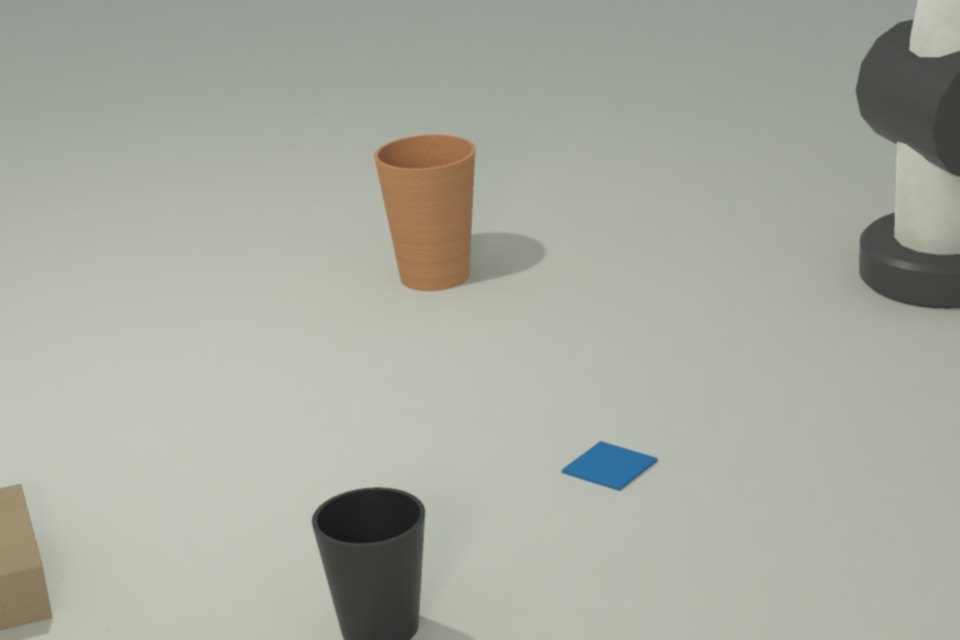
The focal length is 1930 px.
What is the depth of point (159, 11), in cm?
238.6
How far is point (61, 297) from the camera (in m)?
1.602
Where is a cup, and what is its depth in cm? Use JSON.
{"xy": [375, 570], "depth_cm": 108.0}
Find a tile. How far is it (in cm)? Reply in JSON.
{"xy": [609, 465], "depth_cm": 128.2}
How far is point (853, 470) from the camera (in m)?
1.261
